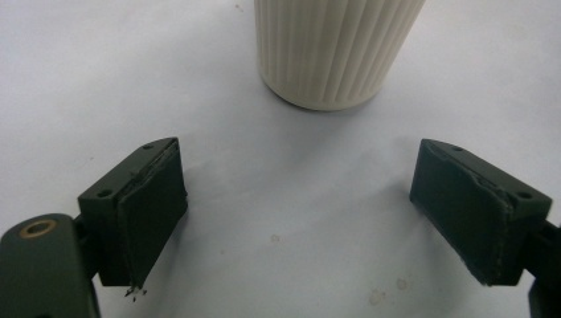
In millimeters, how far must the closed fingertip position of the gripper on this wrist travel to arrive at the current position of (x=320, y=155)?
7

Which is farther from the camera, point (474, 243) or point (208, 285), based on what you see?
point (208, 285)

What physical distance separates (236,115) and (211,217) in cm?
4.3

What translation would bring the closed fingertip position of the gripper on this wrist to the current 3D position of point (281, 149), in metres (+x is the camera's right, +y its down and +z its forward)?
(-0.010, -0.006, 0.001)

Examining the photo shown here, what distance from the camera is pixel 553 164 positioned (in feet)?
0.368

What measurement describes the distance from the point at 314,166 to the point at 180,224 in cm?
5.3

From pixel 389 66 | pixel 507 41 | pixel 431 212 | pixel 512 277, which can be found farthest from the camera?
pixel 507 41

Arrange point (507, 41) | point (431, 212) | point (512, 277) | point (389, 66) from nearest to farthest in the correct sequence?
1. point (512, 277)
2. point (431, 212)
3. point (389, 66)
4. point (507, 41)

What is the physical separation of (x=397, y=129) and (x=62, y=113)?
137 mm

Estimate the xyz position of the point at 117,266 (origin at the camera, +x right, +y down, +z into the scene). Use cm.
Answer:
(-3.6, 2.4, 6.2)

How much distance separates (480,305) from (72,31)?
20.1 centimetres

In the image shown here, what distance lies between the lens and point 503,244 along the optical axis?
6.3cm

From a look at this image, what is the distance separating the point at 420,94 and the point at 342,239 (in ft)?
0.240

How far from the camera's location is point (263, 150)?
11.2cm

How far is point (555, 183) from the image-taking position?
0.109 metres

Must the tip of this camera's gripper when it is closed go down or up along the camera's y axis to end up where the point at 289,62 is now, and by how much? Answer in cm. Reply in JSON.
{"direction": "up", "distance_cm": 3.6}

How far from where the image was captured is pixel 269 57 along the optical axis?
0.108 meters

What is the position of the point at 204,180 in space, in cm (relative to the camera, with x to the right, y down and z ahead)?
(-2.8, 0.8, 10.6)

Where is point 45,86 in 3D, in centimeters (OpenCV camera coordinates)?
(-10.1, -3.1, 12.2)

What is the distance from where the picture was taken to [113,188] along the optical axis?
0.062 meters

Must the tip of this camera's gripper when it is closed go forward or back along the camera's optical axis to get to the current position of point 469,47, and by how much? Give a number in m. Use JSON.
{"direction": "forward", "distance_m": 0.026}

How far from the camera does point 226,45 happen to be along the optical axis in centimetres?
13.4

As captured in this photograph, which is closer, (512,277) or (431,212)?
(512,277)

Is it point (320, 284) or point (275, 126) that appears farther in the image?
point (275, 126)

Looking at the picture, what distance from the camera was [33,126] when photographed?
0.373 feet

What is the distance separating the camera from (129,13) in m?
0.141

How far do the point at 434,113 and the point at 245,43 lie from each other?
0.090 metres
